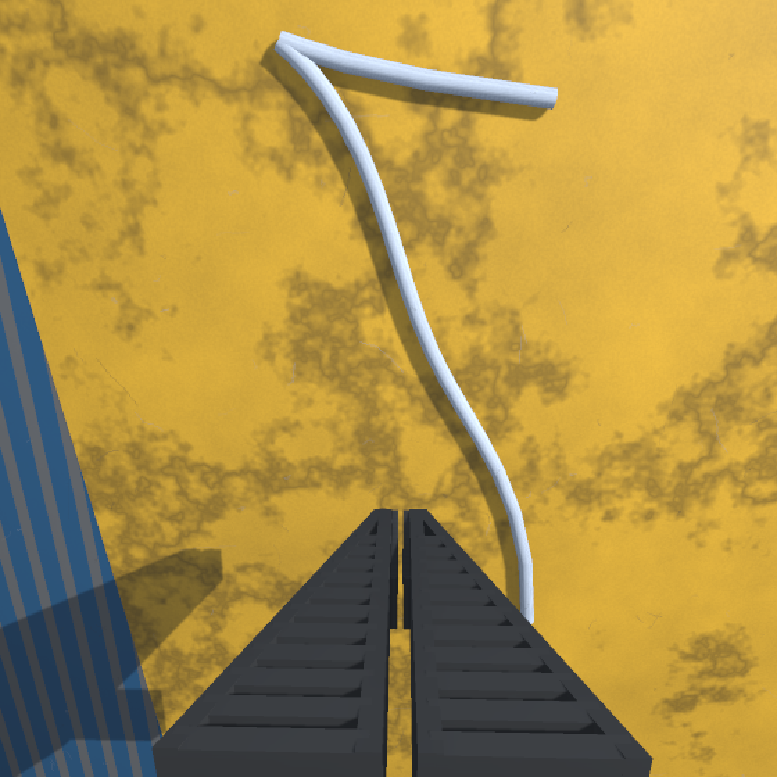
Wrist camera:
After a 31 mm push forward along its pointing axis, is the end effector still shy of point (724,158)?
yes

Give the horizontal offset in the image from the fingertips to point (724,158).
right by 93 mm

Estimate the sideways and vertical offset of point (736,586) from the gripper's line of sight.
right by 129 mm and down by 61 mm

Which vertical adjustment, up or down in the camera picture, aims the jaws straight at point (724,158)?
up

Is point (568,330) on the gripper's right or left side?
right

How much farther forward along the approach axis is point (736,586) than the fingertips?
61 mm

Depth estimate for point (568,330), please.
174 mm

